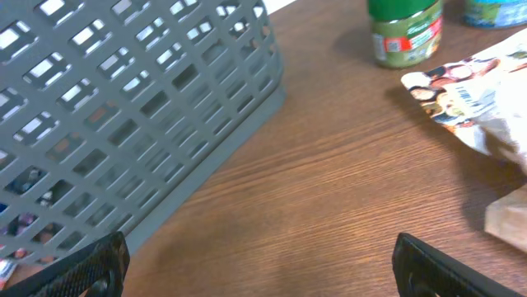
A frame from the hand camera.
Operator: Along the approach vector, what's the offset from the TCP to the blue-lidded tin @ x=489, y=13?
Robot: 22.9 centimetres
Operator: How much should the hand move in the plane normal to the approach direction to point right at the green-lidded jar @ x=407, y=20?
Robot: right: 13.8 centimetres and up: 7.7 centimetres
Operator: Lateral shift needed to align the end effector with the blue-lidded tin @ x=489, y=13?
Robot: right: 22.9 centimetres
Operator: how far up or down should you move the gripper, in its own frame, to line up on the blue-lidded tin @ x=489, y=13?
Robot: up: 8.3 centimetres
